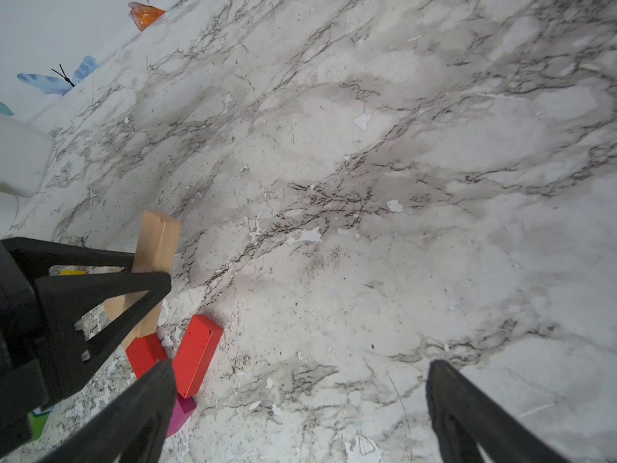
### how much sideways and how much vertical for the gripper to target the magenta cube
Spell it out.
left: four inches / down: six inches

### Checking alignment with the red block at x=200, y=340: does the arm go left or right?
left

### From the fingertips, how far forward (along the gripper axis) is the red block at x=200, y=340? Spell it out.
four inches

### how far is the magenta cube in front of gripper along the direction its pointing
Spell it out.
three inches

